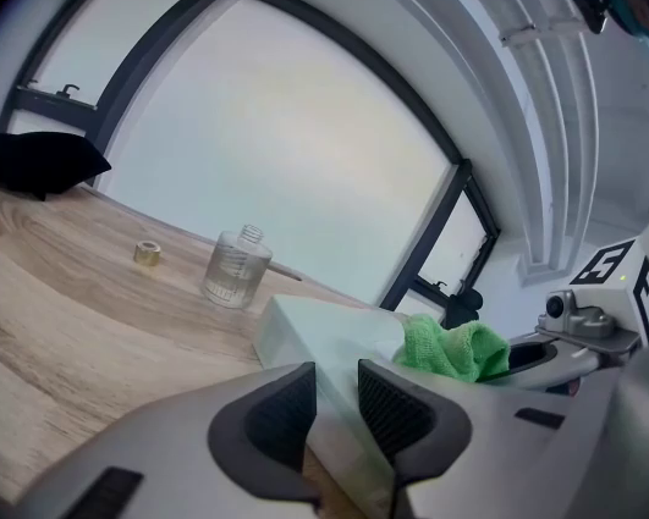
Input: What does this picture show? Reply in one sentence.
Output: A robot gripper's dark fingers reach over a wood-grain surface holding a clear glass bottle, a small gold-coloured cap and a pale box, with a green cloth nearby and frosted windows behind.
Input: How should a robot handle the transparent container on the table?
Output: Gently, gripping around its body
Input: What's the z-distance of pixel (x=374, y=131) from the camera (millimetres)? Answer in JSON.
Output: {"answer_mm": 780}
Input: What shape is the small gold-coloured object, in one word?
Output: Cylindrical
